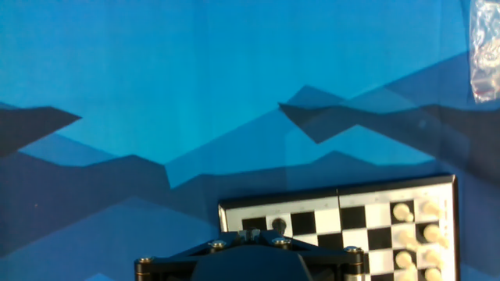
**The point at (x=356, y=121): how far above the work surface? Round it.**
Measured up from the work surface, the point at (x=356, y=121) is at 0 centimeters.

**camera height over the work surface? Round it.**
The lens's height over the work surface is 33 centimeters.

